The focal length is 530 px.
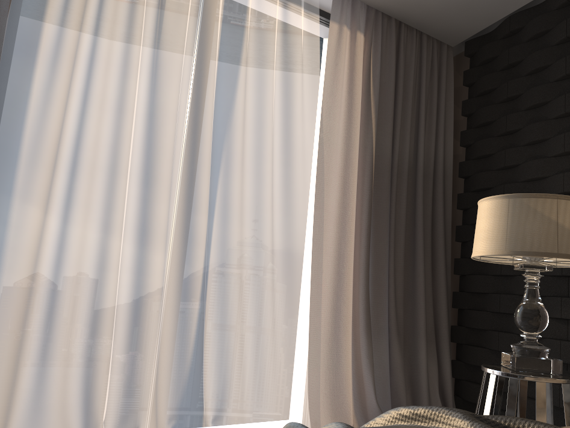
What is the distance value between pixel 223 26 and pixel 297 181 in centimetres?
84

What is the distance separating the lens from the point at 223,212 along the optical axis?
2.57m

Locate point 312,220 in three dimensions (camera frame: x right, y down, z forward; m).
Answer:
(0.15, 0.04, 2.81)

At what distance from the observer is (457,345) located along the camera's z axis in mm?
3038

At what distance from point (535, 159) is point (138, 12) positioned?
79.1 inches

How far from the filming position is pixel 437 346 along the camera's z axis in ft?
9.90

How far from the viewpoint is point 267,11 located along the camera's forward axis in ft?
8.97

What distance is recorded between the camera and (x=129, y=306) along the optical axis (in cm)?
235

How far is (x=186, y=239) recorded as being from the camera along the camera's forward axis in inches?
96.8

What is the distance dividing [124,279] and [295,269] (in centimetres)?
82

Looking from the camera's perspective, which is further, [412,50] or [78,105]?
[412,50]

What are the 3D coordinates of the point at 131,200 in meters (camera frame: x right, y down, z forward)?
(-0.66, -0.06, 2.40)

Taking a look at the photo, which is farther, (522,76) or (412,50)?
(412,50)

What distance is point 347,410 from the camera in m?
2.67

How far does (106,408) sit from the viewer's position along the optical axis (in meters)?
2.28

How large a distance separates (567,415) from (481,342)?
3.85 feet

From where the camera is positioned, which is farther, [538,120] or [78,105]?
[538,120]

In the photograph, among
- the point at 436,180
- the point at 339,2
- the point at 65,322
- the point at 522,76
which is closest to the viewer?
the point at 65,322

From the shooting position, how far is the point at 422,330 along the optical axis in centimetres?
287

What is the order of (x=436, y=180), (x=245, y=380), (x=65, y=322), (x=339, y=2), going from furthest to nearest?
(x=436, y=180), (x=339, y=2), (x=245, y=380), (x=65, y=322)

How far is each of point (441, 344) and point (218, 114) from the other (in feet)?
5.81

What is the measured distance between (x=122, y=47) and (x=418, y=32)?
183 cm

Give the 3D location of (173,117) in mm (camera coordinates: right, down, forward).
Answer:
(-487, -424, 2409)
